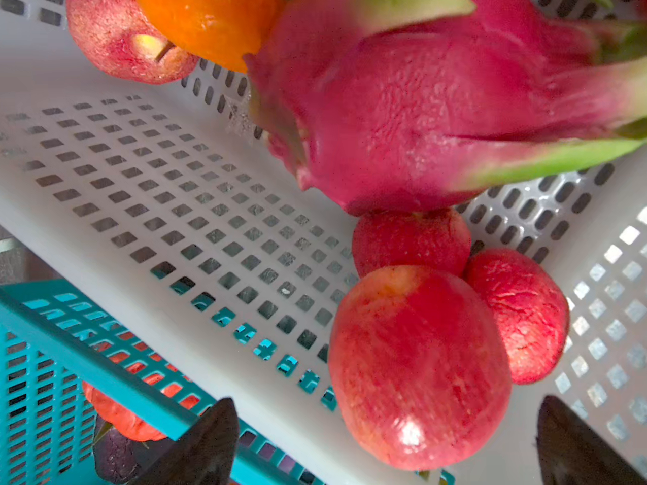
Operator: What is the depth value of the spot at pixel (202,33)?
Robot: Approximately 5.5 inches.
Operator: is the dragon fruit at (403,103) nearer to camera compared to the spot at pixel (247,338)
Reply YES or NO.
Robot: YES.
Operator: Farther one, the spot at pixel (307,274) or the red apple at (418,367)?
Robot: The spot at pixel (307,274).
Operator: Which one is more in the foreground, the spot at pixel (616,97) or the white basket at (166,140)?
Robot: The spot at pixel (616,97).
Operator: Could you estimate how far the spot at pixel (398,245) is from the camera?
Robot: Approximately 5.5 inches.
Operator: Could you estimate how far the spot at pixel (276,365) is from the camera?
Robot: Approximately 5.4 inches.
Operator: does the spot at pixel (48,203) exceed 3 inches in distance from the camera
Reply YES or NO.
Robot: YES.
